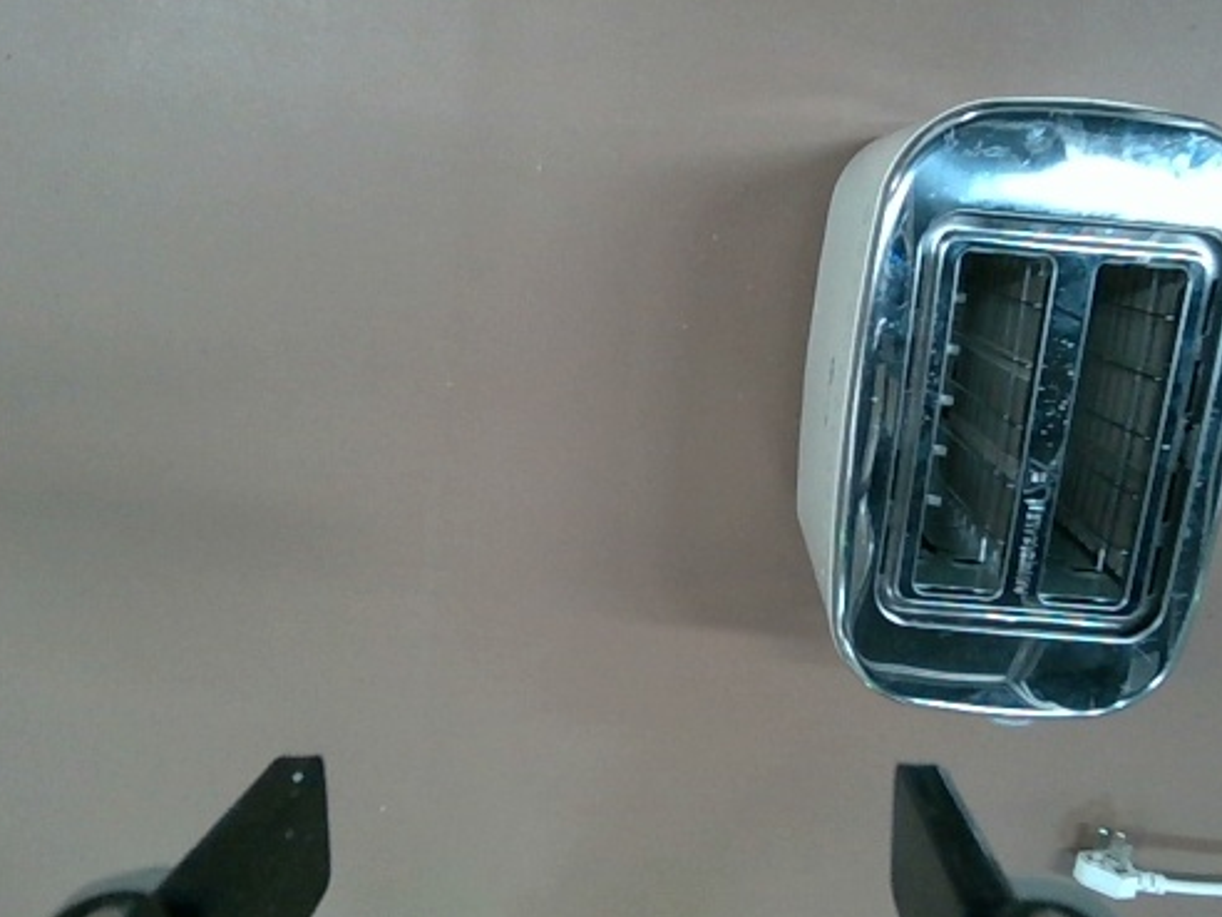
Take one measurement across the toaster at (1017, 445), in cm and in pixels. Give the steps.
True size: about 24.4 cm
Edge pixels: (980, 708), (1067, 101)
Apparent size = sqrt((1067 - 980)^2 + (708 - 101)^2) = 613 px
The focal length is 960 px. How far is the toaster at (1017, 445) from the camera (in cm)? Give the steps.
Depth = focal length * true size / apparent size = 960 * 24.4 / 613 = 38.2 cm
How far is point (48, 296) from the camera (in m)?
0.552
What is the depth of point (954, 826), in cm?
12.7
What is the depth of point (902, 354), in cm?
37.1
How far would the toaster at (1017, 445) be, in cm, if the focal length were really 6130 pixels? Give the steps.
Depth = focal length * true size / apparent size = 6130 * 24.4 / 613 = 244.0 cm
